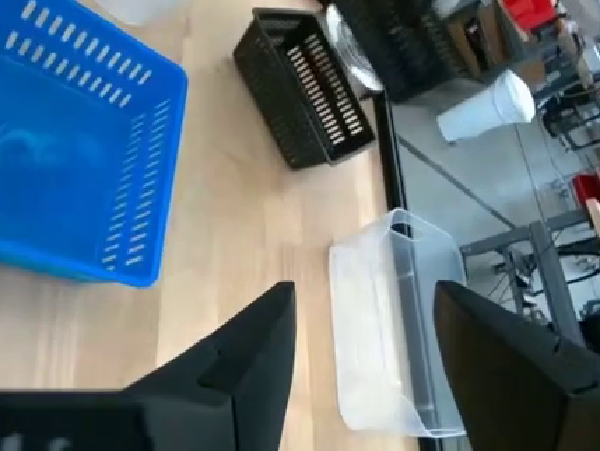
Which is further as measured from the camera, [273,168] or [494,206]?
[494,206]

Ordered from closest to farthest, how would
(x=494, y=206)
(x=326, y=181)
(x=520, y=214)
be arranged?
(x=326, y=181) → (x=494, y=206) → (x=520, y=214)

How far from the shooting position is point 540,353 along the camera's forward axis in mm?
67

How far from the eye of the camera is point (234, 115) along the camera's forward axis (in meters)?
0.411

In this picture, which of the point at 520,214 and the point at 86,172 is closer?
the point at 86,172

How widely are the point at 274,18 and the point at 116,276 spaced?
0.992 feet

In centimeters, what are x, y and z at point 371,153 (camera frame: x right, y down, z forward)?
(9.3, -9.3, 58.0)

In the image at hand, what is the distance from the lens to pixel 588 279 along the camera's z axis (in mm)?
2928

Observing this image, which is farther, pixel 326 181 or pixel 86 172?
pixel 326 181

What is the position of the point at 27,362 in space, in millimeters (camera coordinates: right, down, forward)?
(-138, 69, 235)

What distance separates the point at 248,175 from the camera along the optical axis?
0.399 m

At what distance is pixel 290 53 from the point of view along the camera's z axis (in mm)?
485

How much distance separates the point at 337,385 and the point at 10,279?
26.4 centimetres

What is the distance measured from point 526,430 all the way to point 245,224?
323mm

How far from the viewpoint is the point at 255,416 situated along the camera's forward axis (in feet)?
0.224

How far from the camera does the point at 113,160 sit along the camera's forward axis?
304 millimetres

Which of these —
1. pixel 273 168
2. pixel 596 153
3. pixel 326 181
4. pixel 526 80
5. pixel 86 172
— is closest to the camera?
pixel 86 172

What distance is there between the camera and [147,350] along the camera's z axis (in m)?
0.283

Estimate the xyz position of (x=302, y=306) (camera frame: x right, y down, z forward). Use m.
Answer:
(0.003, 0.070, 0.397)

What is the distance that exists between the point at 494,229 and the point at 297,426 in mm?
3462

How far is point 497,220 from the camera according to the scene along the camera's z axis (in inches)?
140.64

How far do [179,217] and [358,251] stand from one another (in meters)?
0.166

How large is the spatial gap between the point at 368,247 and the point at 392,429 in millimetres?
150
